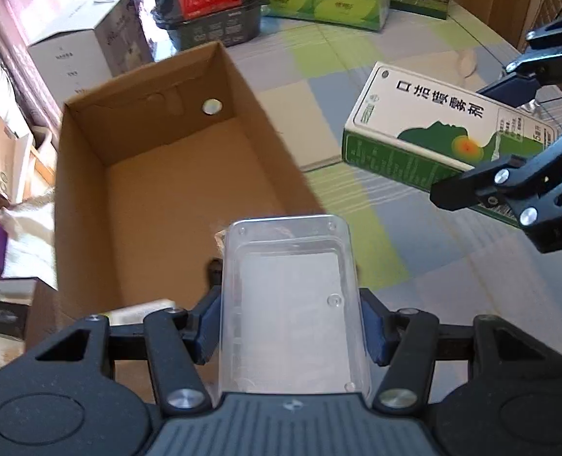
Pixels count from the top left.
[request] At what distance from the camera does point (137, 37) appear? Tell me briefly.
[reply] Close to 19 inches.
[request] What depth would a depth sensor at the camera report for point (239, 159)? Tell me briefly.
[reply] Close to 18 inches.
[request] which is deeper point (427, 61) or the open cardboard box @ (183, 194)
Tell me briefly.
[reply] Point (427, 61) is deeper.
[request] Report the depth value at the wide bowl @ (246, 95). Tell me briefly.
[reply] I can't tell, because I don't see any wide bowl.
